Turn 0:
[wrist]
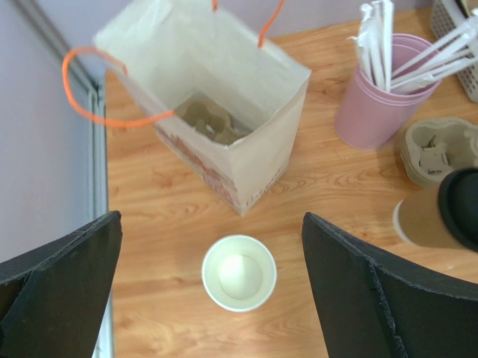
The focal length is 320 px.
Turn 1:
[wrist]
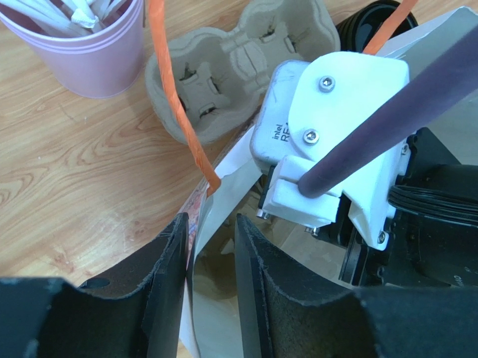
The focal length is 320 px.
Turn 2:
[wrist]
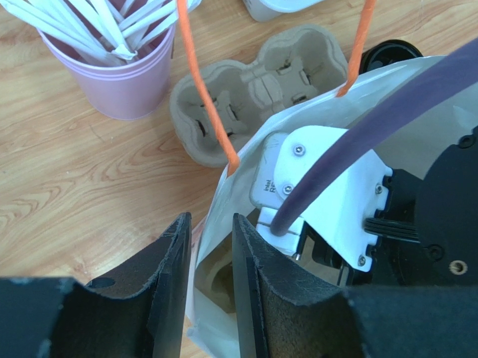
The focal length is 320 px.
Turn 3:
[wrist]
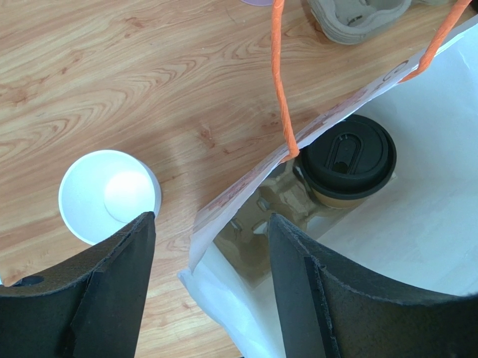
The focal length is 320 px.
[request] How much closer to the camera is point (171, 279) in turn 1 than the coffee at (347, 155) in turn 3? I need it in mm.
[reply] 214
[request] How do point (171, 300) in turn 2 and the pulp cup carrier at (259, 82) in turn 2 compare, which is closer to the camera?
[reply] point (171, 300) in turn 2
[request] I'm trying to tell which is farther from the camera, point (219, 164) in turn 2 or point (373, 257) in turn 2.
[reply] point (219, 164) in turn 2
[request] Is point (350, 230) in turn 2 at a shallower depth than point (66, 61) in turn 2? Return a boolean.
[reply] true
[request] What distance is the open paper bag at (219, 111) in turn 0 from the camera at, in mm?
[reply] 568
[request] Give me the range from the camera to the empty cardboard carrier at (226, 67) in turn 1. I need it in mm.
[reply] 342
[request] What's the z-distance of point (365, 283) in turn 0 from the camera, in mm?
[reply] 91
